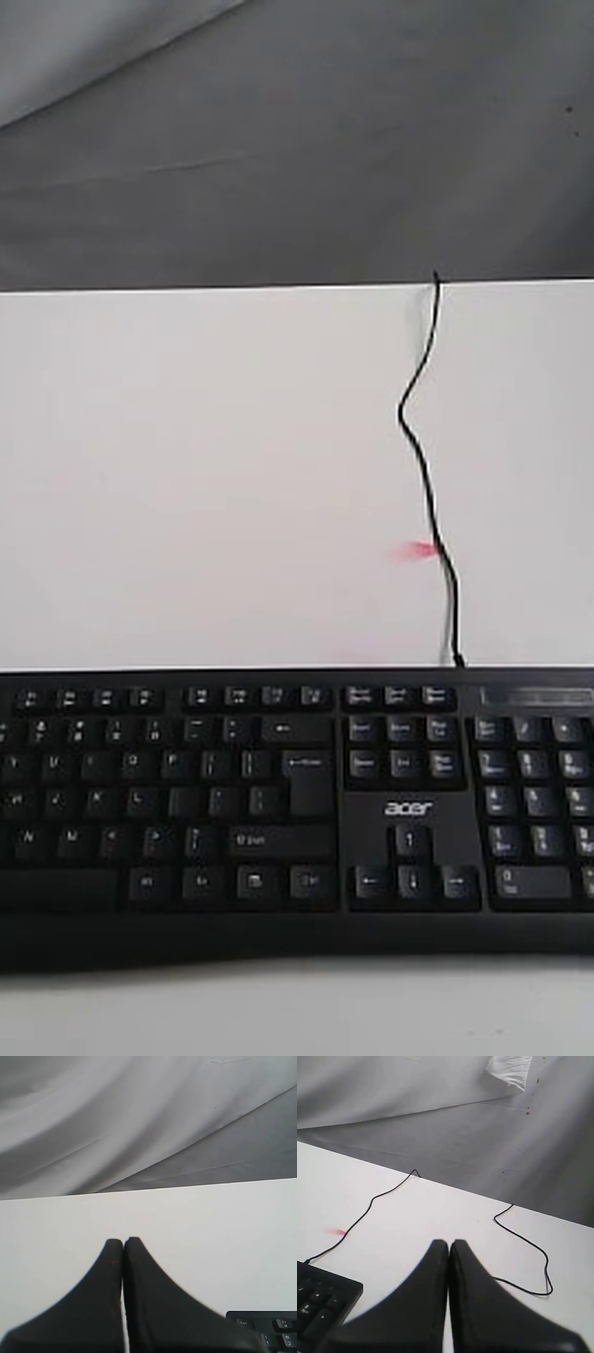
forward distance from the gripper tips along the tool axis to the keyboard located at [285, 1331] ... 11.8cm
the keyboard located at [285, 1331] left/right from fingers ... 15.0cm to the right
